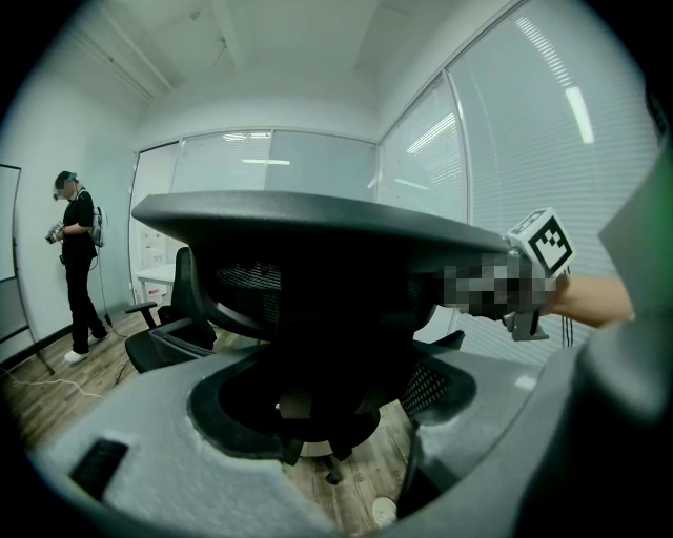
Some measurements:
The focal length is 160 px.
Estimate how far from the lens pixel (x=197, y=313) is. 0.81 m.
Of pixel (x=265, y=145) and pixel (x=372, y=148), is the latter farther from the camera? yes
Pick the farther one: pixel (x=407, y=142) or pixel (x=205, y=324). Pixel (x=407, y=142) is the farther one.
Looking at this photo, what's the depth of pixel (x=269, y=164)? Around 1.50 m.
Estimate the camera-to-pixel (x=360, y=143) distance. About 1.64 m from the camera.
